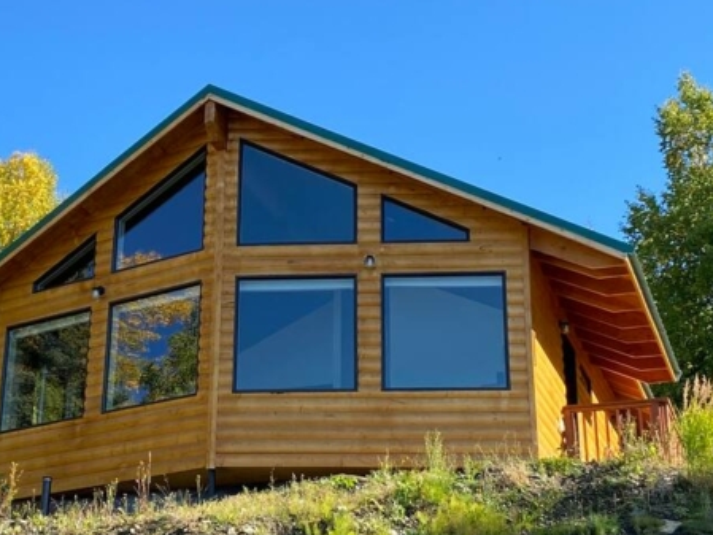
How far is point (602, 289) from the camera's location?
15660 millimetres

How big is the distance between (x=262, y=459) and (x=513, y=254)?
3.76m

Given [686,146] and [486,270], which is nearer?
[486,270]

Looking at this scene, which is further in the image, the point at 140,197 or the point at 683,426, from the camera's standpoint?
the point at 140,197

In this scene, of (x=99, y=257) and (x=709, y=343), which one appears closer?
(x=99, y=257)

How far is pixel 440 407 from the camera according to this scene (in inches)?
536

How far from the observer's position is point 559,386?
1575cm

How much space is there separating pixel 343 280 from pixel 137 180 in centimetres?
345

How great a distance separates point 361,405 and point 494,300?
6.50 ft

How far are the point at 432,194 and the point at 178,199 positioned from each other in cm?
335

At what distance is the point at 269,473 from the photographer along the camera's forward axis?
536 inches

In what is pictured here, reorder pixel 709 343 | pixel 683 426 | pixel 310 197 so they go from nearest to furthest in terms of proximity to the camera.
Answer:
1. pixel 683 426
2. pixel 310 197
3. pixel 709 343

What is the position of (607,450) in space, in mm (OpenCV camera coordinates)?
(3383, 2483, 16657)

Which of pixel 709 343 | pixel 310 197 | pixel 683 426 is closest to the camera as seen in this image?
pixel 683 426

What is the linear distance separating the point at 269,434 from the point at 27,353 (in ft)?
14.1

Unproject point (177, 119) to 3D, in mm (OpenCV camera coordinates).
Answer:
(-2305, -1894, 15345)

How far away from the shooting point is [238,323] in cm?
1417

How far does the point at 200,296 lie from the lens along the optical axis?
1448cm

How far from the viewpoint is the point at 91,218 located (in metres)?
16.0

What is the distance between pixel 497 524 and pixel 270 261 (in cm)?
502

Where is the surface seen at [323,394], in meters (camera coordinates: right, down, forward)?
(-0.39, 1.46, 13.80)

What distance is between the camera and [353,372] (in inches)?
546

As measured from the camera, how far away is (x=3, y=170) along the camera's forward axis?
33044 millimetres
